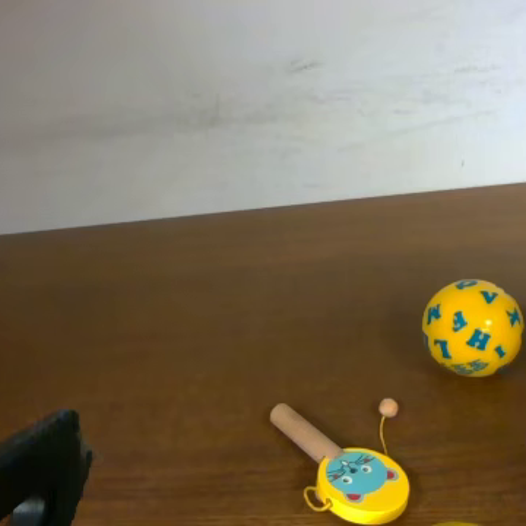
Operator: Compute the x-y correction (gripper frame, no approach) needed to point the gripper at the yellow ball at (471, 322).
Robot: right: 0.102 meters, then down: 0.101 meters
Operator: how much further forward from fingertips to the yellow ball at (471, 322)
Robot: 0.195 meters
